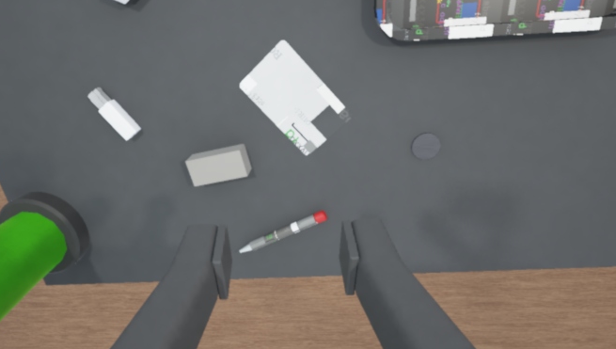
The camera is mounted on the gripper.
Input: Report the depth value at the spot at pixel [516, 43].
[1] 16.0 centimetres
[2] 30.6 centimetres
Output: [2] 30.6 centimetres
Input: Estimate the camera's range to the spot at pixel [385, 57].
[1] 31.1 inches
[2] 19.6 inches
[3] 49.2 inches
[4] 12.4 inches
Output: [4] 12.4 inches
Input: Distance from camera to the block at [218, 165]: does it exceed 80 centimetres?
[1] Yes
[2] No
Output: [2] No
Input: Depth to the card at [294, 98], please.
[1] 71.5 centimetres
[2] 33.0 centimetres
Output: [2] 33.0 centimetres
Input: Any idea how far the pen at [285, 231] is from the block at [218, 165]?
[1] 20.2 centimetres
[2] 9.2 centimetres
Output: [2] 9.2 centimetres
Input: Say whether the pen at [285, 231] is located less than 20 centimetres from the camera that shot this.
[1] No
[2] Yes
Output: [1] No
